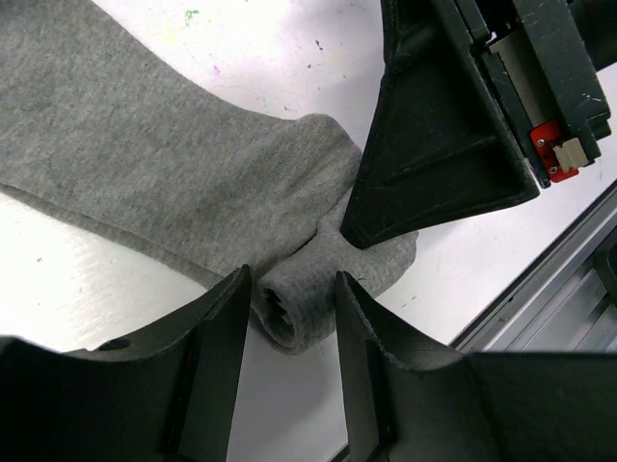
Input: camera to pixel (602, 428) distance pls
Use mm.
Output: 30 millimetres
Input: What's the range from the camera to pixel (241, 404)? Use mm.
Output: 160 millimetres
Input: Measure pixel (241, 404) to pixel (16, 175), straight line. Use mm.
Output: 127 millimetres
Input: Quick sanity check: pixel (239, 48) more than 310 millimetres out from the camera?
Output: No
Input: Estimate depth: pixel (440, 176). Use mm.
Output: 138 millimetres
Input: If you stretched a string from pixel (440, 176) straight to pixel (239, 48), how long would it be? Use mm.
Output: 122 millimetres
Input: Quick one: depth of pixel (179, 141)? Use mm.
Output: 169 millimetres
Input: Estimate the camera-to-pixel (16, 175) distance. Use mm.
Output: 142 millimetres
